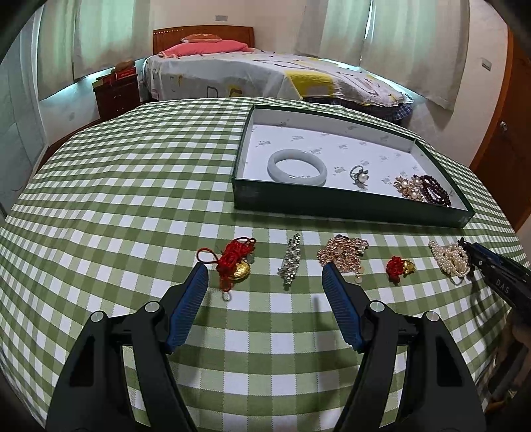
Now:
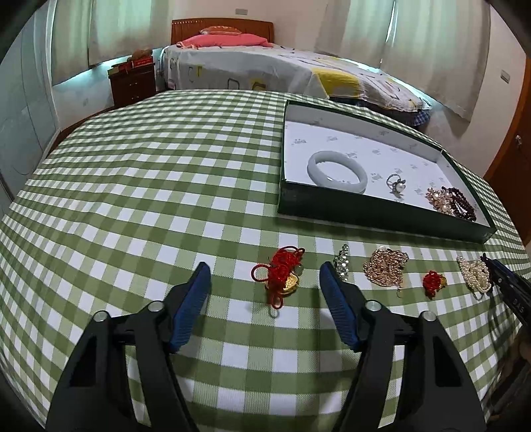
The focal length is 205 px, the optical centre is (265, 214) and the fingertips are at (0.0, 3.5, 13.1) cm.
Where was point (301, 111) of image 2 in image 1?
[268, 114]
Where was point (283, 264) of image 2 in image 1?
[232, 252]
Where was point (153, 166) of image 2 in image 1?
[130, 175]
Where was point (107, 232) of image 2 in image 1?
[91, 235]
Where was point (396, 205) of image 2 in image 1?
[358, 195]
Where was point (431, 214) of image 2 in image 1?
[397, 201]
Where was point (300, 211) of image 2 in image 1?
[256, 206]
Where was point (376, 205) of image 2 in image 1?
[336, 196]
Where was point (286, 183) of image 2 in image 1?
[239, 181]
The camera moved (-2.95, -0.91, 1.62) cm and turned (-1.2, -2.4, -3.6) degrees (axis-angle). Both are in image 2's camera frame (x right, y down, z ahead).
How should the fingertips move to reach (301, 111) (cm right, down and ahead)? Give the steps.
Match in image 1: (268, 114)
Lens distortion: too large to triangulate
Estimated depth ≈ 29.2 cm
Right of the camera ≈ 5.6 cm
Down from the camera ≈ -16.3 cm
Offset = (right, down, depth) - fingertips = (5.6, -16.3, 29.2) - (0.0, 3.5, 13.1) = (5.6, -19.8, 16.1) cm
Is that point where the fingertips would close? no
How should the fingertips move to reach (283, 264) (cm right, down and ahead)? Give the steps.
Match in image 1: (232, 252)
Lens distortion: small
Without the rotation = (232, 252) rotated by (1.2, 2.4, 3.6) degrees = (239, 246)
Disparity in x = 239 - 283 = -44 px
Pixels from centre = 239 - 265 = -26 px
Depth = (focal length * move right - pixels from centre * move ahead) / disparity = (205 * (-2.95) - (-26) * 1.62) / (-44) = (-604.75 - (-42.12)) / (-44) = -562.63 / (-44) = 12.8 cm
Right of the camera = (x - centre x) * depth / focal length = (283 - 265) * 12.8 / 205 = 1.1 cm
Down from the camera = (y - centre y) * depth / focal length = (264 - 214) * 12.8 / 205 = 3.1 cm
Offset = (right, down, depth) - fingertips = (1.1, 3.1, 12.8) - (0.0, 3.5, 13.1) = (1.1, -0.4, -0.3) cm
Is that point where the fingertips would close? yes
